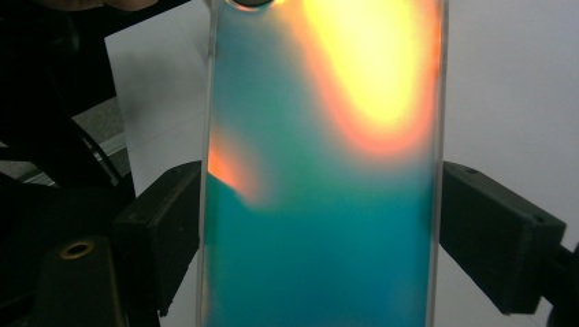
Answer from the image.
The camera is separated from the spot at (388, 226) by 7.8 cm.
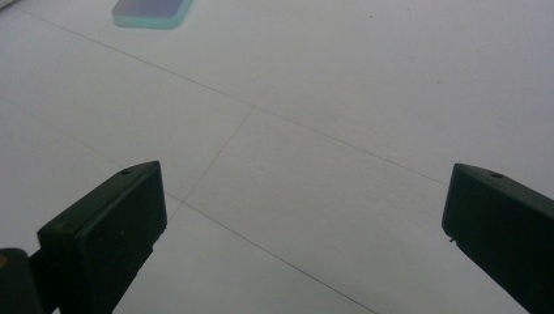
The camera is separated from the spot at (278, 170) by 19.9 cm.
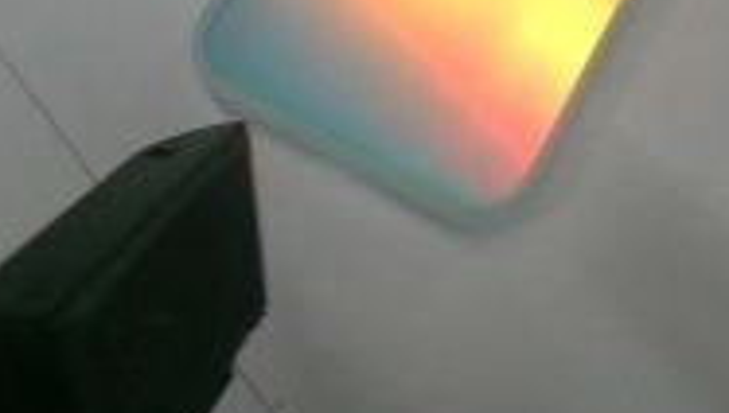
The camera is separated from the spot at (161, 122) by 18.0 cm.
